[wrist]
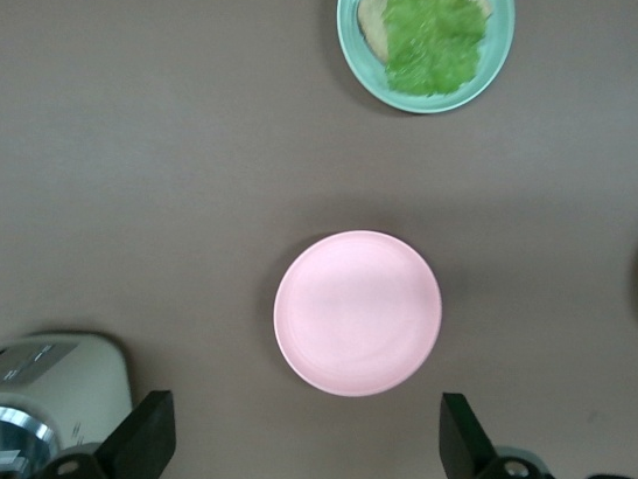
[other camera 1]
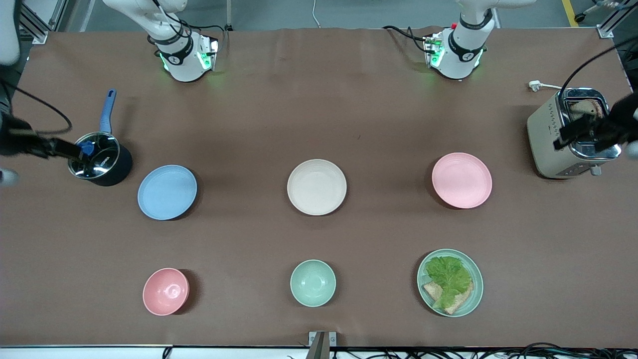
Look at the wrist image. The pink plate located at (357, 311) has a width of 20.3 centimetres.
